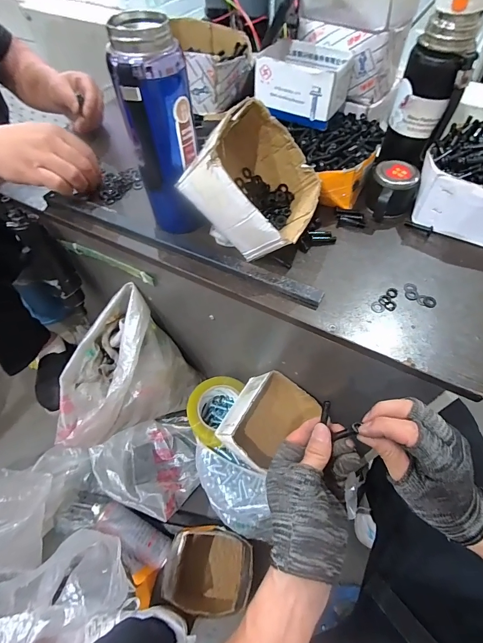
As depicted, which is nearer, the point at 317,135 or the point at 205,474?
the point at 317,135

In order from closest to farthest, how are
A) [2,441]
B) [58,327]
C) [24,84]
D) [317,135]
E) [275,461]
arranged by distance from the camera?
[275,461] < [317,135] < [24,84] < [2,441] < [58,327]

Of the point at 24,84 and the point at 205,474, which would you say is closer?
the point at 205,474

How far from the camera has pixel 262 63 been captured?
44.1 centimetres

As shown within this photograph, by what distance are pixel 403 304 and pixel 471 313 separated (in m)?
0.081

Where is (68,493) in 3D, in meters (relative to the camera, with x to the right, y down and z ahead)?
(-0.429, 0.429, 0.843)

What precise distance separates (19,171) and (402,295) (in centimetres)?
53.3

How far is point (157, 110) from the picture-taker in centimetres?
36.9

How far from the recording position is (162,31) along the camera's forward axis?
325mm

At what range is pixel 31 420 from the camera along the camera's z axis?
1.052 meters

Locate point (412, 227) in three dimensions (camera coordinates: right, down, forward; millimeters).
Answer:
(251, -137, 469)

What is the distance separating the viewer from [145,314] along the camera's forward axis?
57.3 cm

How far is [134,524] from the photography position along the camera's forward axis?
2.527 feet

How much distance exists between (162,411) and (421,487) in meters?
0.535

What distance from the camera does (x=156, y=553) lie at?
2.454 ft

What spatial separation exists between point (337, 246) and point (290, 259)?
71mm

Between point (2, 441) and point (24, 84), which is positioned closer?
point (24, 84)

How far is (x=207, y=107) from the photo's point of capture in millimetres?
532

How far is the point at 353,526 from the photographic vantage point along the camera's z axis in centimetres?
80.6

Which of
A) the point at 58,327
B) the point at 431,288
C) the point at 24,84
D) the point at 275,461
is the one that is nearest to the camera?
the point at 275,461

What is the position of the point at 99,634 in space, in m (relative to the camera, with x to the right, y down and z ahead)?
(-0.256, 0.569, 0.609)

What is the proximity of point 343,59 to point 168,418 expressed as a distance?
2.715 feet

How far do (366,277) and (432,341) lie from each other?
11.3cm
